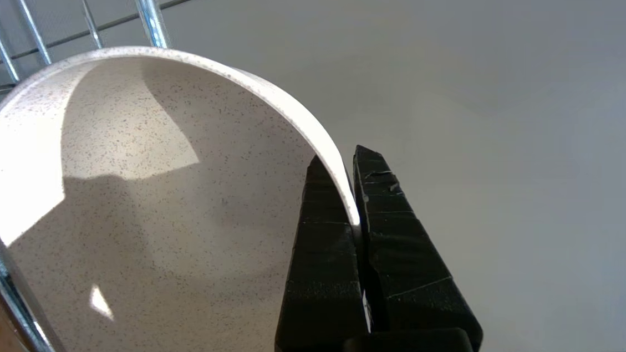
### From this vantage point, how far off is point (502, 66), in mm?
The camera is 184 mm from point (502, 66).

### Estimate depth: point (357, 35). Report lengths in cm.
It's roughly 20.4 cm from the lens.

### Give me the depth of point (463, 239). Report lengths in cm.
That's 23.3 cm.

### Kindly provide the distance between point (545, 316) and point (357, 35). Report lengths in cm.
Estimated: 21.8 cm.

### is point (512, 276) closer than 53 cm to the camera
yes

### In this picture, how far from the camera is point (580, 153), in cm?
18.7 cm or so.

